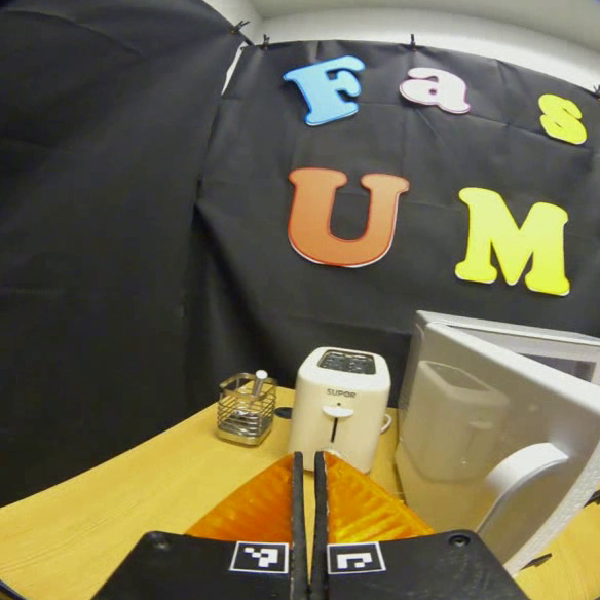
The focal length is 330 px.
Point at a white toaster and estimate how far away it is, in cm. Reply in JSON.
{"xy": [341, 391], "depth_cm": 37.7}
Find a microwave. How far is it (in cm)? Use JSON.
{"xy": [541, 343], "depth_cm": 37.9}
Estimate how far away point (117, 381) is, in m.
0.673
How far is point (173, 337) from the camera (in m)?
0.797
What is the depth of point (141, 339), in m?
0.722
